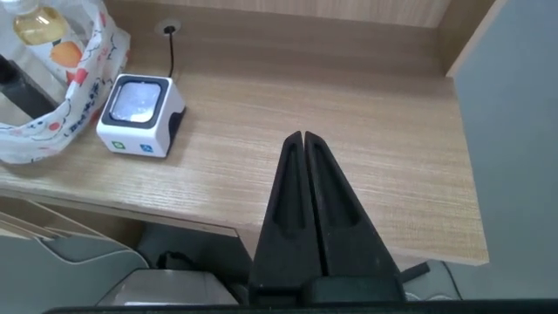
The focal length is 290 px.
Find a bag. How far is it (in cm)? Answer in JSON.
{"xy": [33, 140], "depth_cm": 40.5}
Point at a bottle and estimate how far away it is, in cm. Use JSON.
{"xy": [44, 30], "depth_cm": 39.9}
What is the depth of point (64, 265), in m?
1.048
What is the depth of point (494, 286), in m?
1.018
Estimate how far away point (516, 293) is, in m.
1.004
